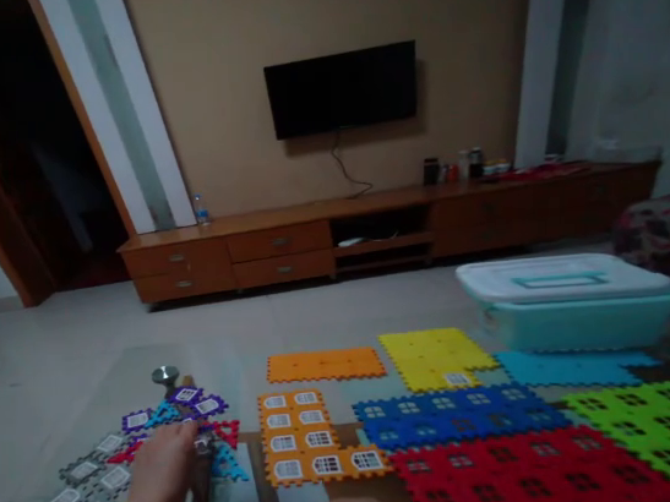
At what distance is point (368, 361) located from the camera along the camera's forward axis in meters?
0.698

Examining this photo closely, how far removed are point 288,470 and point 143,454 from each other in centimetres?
17.9

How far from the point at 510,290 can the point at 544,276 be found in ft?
0.264

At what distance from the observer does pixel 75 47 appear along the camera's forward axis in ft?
5.226

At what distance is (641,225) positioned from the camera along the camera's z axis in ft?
4.621

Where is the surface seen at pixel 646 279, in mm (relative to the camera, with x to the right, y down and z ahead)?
(451, 64, 724)

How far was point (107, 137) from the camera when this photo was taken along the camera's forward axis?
179.1cm

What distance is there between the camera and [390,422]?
1.761 feet

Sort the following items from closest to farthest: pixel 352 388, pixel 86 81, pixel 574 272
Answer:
pixel 352 388 < pixel 574 272 < pixel 86 81

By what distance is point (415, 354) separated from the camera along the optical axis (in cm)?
72.0

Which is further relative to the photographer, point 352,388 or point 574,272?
point 574,272

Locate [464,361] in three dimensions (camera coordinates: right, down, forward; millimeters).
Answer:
(204, 243, 692)

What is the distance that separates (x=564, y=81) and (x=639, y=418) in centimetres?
240.9

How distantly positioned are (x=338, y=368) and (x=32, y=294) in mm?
2722

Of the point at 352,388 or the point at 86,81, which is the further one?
the point at 86,81

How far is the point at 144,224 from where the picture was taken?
2.021 meters

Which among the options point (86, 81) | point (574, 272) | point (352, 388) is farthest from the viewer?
point (86, 81)

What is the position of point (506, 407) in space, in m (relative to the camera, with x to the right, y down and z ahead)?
(0.225, 0.282, 0.576)

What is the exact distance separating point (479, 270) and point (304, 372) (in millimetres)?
411

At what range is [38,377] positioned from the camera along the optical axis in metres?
1.446

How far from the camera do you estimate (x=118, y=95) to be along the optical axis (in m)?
1.740

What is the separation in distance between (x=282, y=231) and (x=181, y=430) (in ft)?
5.054
